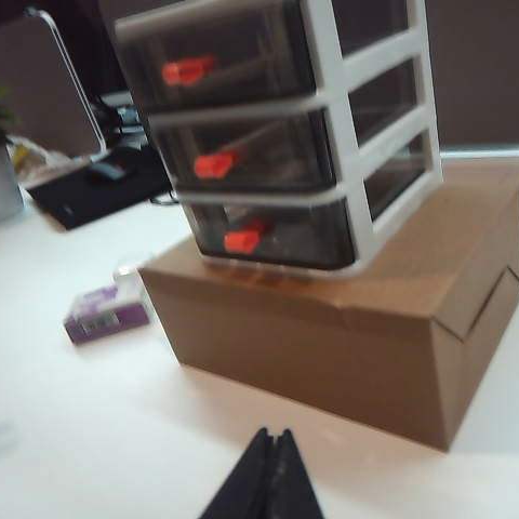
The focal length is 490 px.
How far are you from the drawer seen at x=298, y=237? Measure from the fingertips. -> around 20.6 cm
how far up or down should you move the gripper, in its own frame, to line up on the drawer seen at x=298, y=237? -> 6.2 cm down
